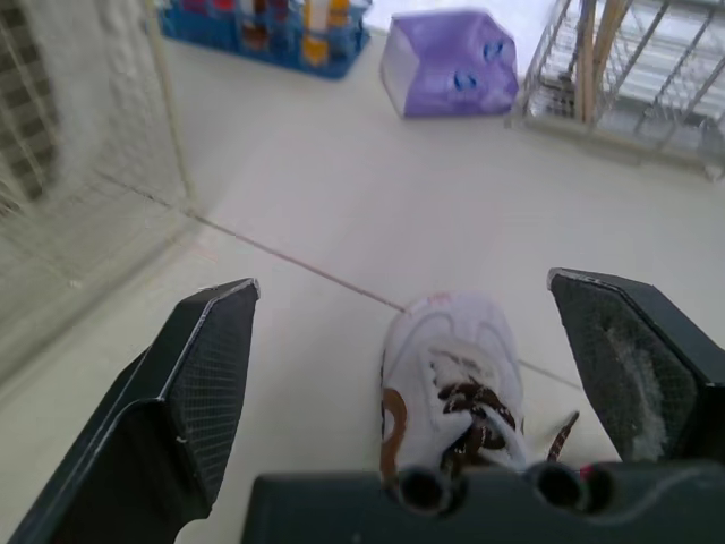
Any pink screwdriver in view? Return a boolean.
False
How far is the purple packet from where the picture was taken? It may not be in the frame, in which case answer 'NOT_FOUND'.
40.3 centimetres
Order point (578,58) and the white shoe by distance to the camera: which is closest? It may not be in the frame, in which case answer 'NOT_FOUND'.
The white shoe
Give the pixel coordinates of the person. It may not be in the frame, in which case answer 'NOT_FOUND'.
NOT_FOUND
